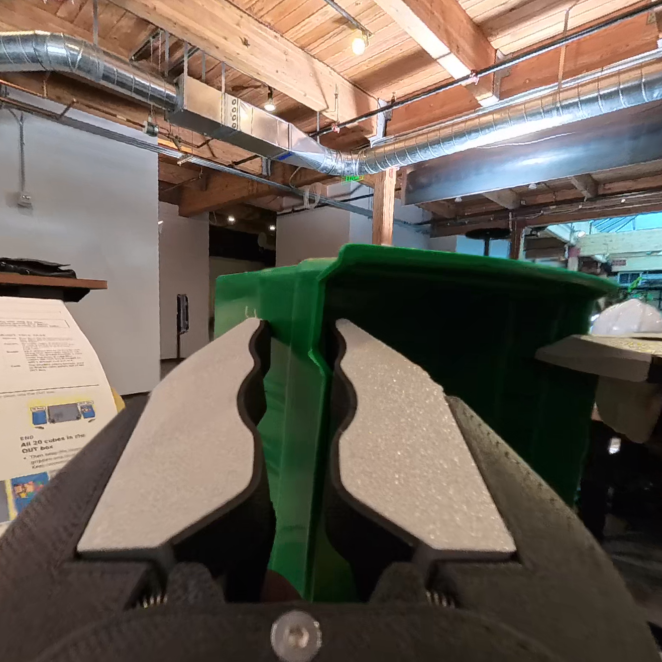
- Depth of point 17,76 from the viewer? (Unit: cm)
- ~325.6 cm
- How distant is point 166,386 from point 458,506? (Unit: cm)
- ~6.7 cm
- Give me the difference in range between point 166,386 and point 458,506, the first being farther. (Unit: cm)
- ~2.3 cm
- Give me the range from the camera to point 15,385. (Unit: cm)
- ~39.1 cm
- Roughly how far is point 279,315 from point 15,385 in the actual scene? (Unit: cm)
- ~40.4 cm
- Give the depth of point 490,130 relative to the camera. (Unit: cm)
- ~372.4 cm
- What's the depth to point 279,315? (Unit: cm)
- ~13.9 cm
